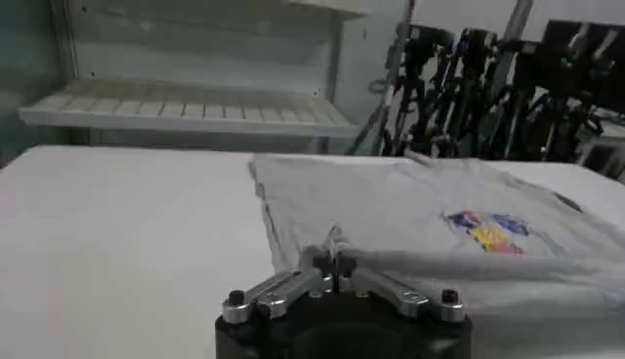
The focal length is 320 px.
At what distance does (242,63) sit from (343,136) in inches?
19.81

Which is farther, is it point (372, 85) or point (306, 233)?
point (372, 85)

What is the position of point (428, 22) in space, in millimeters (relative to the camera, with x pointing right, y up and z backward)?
(548, 768, -1530)

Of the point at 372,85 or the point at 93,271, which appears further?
the point at 372,85

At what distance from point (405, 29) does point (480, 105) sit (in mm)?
835

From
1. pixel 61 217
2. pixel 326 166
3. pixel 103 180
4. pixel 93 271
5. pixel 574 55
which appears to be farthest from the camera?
pixel 574 55

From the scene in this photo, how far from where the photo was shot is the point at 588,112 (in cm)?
135.4

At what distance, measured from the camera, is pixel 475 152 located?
1.49 meters

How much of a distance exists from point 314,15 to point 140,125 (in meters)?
0.75

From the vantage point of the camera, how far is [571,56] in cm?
119.1

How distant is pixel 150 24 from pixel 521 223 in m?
1.21

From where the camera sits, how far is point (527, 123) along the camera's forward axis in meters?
1.39

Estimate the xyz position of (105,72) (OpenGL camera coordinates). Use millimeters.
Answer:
(-716, 383, -1103)

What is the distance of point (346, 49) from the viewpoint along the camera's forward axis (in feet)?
4.22

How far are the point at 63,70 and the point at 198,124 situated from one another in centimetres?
55.0

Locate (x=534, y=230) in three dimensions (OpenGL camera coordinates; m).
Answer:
(0.342, -0.073, -0.495)

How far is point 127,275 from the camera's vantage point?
305mm

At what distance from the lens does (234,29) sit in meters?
1.16

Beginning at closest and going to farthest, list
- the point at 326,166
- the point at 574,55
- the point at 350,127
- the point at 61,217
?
the point at 61,217
the point at 326,166
the point at 350,127
the point at 574,55

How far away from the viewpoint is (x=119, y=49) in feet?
3.55

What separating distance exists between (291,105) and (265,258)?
2.943 ft

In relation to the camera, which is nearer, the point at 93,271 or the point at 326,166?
the point at 93,271

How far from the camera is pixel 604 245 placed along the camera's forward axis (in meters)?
0.48
